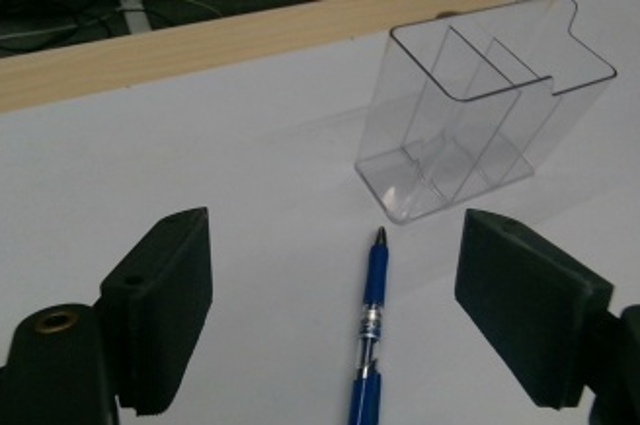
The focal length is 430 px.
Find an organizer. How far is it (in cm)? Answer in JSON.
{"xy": [436, 154], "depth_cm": 22.6}
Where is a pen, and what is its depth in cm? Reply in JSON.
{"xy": [361, 424], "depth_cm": 19.7}
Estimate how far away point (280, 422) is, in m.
0.20
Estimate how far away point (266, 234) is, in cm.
26.2
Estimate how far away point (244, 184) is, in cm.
28.2
